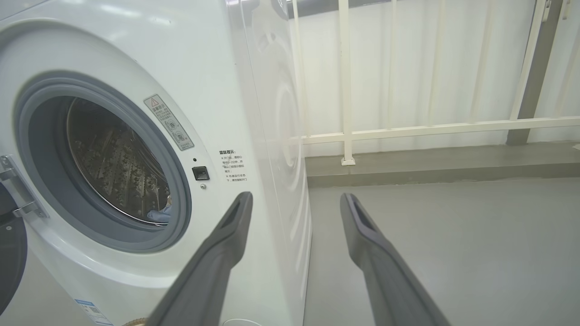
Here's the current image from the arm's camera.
Operator: When you look at this photo, can you tell me which of the two, the white railing at (408,129) or pixel (60,47), is positioned farther away from the camera that took it?
Robot: white railing at (408,129)
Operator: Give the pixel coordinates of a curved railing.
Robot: Curved railing not visible.
